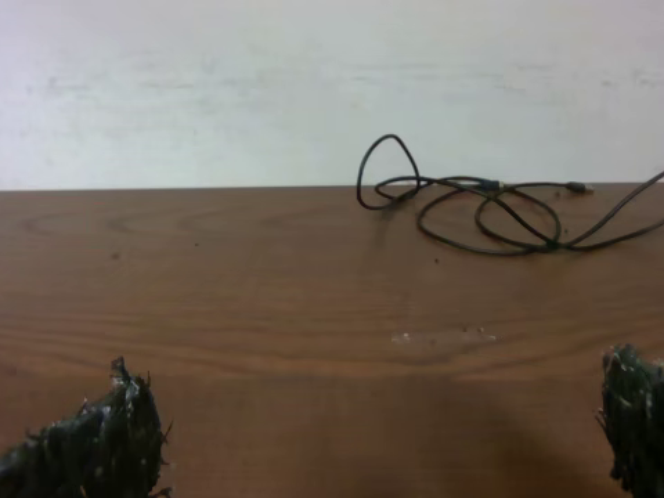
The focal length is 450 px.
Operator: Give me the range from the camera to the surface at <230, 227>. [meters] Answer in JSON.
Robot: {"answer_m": 0.535}
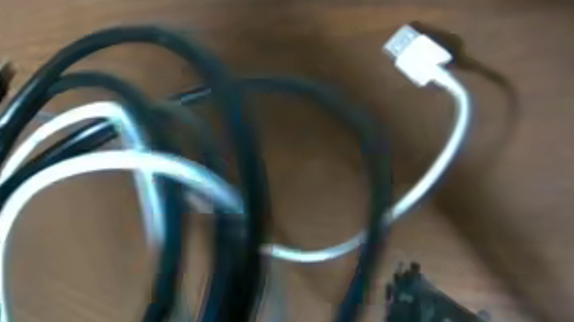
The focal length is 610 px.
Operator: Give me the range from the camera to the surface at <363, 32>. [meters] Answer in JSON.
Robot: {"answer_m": 0.249}
